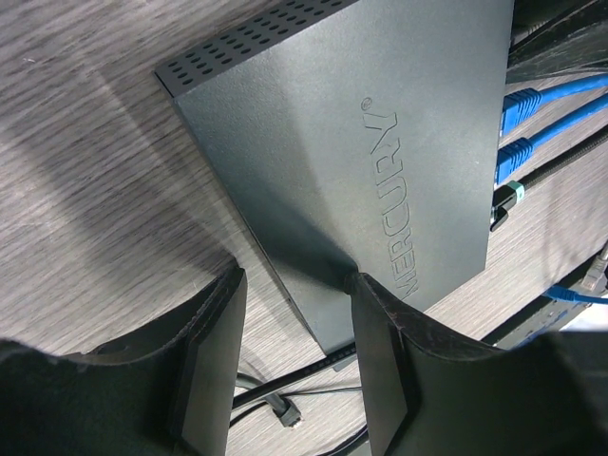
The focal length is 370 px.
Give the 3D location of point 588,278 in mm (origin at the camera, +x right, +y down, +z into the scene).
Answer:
(309, 53, 402)

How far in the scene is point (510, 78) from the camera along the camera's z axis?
13.3 centimetres

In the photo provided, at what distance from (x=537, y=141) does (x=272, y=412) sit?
214mm

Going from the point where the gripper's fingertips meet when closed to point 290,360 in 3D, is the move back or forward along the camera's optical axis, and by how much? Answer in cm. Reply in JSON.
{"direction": "forward", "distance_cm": 6.0}

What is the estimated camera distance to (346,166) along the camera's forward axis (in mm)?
112

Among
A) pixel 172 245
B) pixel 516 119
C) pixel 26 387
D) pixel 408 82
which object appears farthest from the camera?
pixel 516 119

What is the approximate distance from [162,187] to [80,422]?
8.1cm

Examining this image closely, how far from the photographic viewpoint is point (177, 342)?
0.075 metres

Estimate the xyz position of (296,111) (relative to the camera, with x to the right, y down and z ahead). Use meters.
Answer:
(-0.002, -0.030, 0.094)

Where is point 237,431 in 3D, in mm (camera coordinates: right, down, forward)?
(-42, 125, 229)

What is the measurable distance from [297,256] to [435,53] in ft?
0.241

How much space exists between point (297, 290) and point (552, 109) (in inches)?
6.50

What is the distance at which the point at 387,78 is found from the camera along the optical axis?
10.0cm

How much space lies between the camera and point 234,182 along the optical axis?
0.322 feet

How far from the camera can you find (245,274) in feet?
0.498

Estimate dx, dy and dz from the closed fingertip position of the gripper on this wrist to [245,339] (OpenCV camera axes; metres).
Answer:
(-0.025, 0.034, 0.030)

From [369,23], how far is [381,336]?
7.6 cm

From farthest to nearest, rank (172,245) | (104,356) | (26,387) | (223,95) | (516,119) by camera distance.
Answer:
(516,119) > (172,245) > (223,95) > (104,356) > (26,387)

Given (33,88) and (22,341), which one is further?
(22,341)

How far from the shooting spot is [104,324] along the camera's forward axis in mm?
134

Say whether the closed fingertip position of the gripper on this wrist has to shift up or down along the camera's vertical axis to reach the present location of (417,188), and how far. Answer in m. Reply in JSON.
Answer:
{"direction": "up", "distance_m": 0.033}

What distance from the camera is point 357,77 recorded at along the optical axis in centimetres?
9.6

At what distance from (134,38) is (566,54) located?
12.8 cm

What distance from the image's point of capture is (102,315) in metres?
0.132

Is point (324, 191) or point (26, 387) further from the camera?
point (324, 191)

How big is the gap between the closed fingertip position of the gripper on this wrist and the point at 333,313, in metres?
0.024
